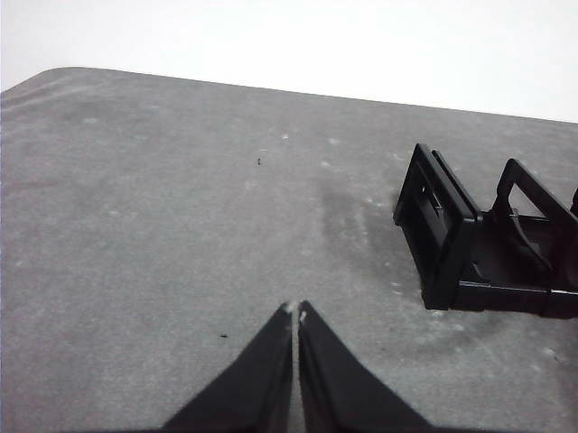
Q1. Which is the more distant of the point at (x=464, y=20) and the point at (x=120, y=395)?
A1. the point at (x=464, y=20)

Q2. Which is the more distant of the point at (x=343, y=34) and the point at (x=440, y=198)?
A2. the point at (x=343, y=34)

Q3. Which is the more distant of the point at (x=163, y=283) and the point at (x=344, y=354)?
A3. the point at (x=163, y=283)

